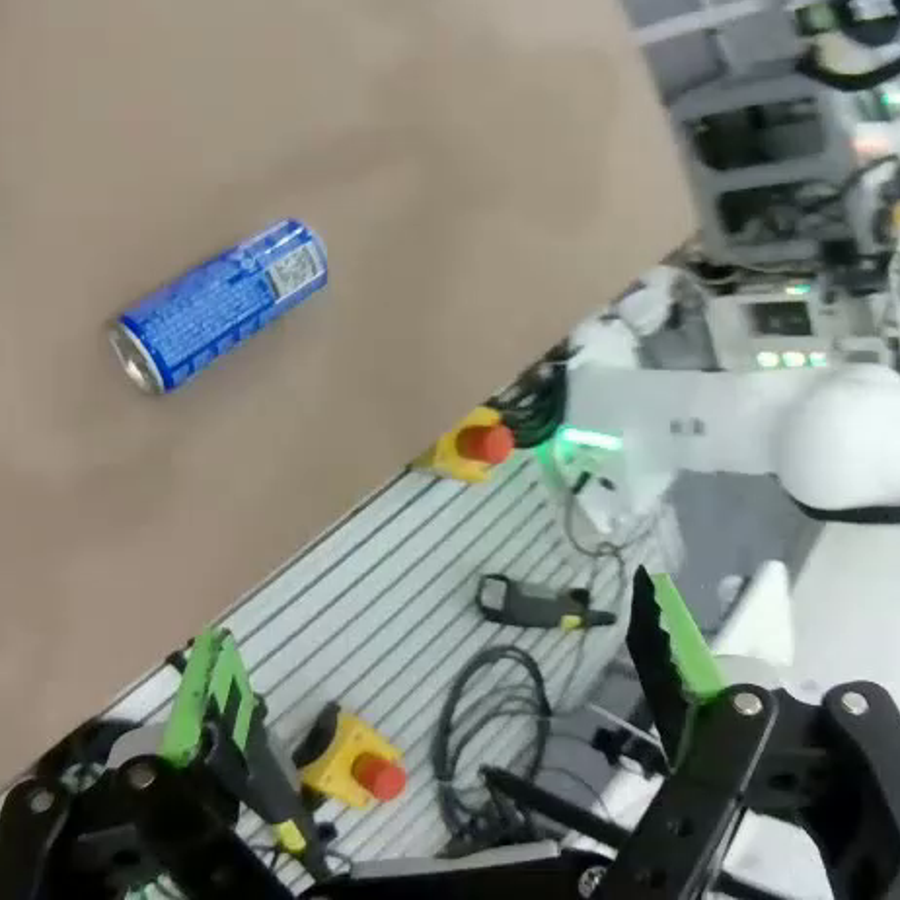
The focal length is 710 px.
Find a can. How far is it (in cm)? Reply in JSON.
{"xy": [226, 297], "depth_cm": 38.5}
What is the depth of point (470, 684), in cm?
77.6
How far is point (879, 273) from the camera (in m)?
2.05
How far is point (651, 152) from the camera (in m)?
0.72
